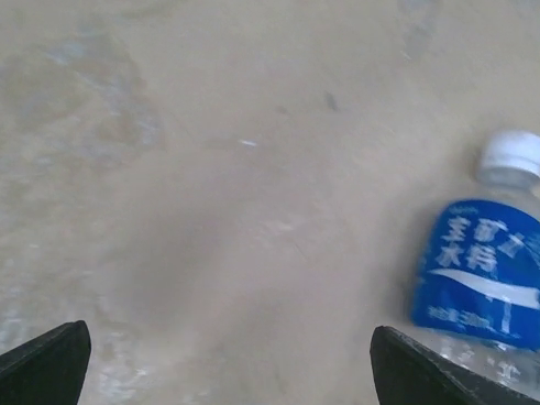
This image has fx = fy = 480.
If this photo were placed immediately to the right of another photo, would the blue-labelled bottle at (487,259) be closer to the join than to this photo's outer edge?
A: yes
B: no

B

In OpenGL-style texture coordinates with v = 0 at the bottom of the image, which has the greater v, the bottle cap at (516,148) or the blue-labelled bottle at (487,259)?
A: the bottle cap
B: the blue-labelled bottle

A

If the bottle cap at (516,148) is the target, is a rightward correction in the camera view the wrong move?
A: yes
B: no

B

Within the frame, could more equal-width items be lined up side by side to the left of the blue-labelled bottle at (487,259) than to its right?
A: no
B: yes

B

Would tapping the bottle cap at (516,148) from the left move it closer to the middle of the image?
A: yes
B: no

B

